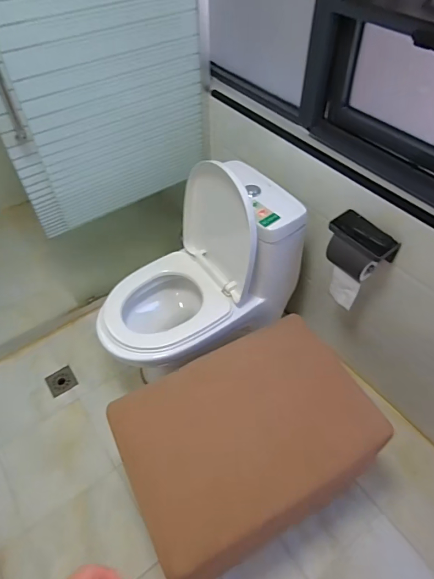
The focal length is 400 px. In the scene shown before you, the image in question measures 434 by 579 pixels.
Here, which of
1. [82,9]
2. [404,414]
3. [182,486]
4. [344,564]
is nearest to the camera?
[182,486]

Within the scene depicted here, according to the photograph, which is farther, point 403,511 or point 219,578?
point 403,511

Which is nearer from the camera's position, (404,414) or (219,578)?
(219,578)

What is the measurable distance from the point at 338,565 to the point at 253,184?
1.159m

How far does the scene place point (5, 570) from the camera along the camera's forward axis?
114.1cm

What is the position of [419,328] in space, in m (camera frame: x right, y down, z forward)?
(0.606, 0.115, 1.197)

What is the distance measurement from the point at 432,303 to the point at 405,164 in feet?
1.285

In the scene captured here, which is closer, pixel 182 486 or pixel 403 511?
pixel 182 486

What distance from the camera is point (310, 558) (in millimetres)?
1194

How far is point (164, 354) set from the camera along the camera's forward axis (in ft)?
4.284

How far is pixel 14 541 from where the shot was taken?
1196mm

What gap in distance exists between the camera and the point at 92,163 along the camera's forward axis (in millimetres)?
1340

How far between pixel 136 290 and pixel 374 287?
758 mm

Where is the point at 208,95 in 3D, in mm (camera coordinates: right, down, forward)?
(-30, -695, 1403)

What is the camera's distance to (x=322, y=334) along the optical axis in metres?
1.492

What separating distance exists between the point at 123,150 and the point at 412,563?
1607 millimetres

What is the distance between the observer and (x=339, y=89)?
107.8cm

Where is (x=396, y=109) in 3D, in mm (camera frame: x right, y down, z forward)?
(498, -502, 1089)

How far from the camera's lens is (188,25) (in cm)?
121.3

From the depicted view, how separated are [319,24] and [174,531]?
124.2cm

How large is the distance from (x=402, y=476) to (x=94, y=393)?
1107 mm

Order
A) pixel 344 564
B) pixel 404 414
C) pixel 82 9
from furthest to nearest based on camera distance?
pixel 404 414, pixel 344 564, pixel 82 9

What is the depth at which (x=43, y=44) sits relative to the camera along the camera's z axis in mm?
1040
